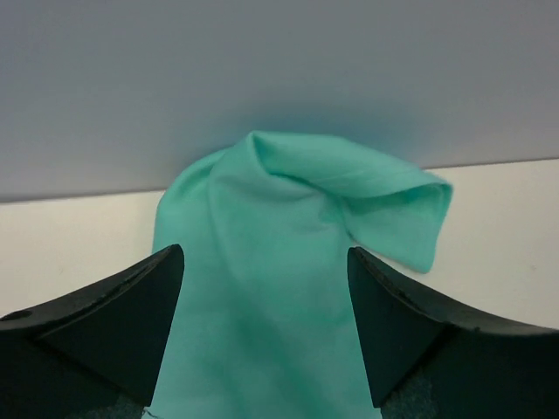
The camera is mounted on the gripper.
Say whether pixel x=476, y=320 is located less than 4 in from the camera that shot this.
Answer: Yep
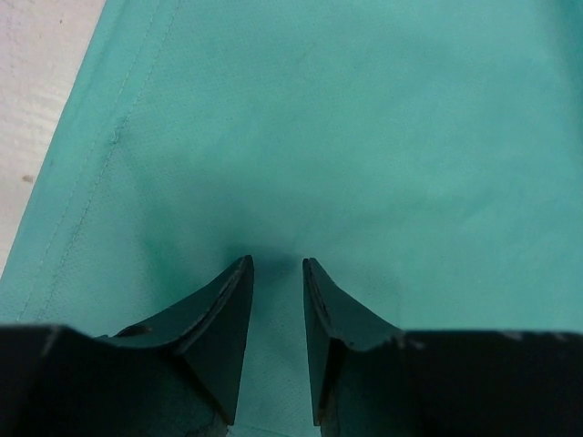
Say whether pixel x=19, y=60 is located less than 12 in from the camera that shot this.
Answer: Yep
